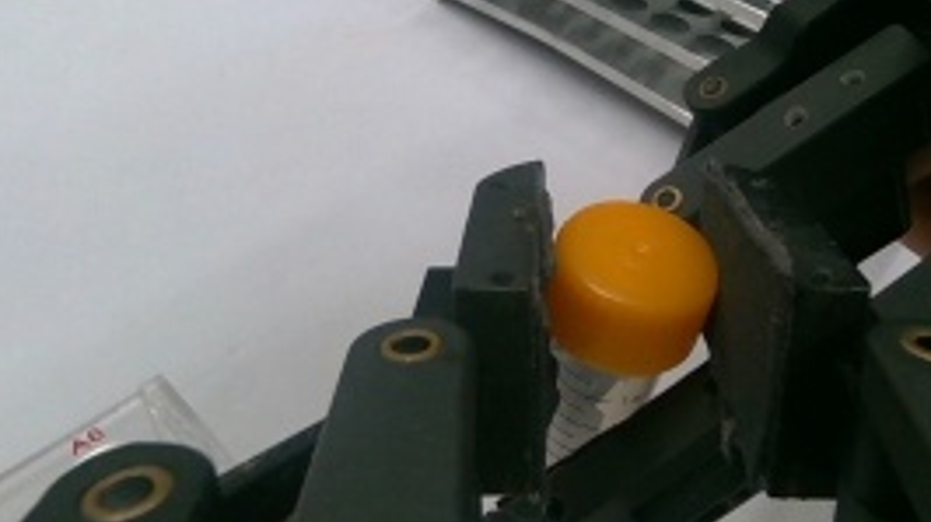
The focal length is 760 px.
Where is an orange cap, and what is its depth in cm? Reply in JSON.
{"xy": [631, 292], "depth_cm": 8.3}
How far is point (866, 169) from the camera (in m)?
0.124
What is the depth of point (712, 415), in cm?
9.6
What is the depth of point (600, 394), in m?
0.094
